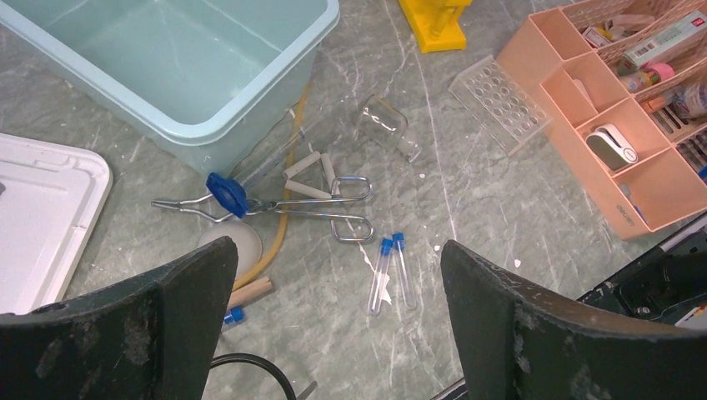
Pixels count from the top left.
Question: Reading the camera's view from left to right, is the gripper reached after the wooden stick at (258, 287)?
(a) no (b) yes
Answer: (b) yes

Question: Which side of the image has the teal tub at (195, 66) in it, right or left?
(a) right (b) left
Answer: (b) left

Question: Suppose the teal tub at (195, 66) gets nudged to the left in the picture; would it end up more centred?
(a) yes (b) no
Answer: (b) no

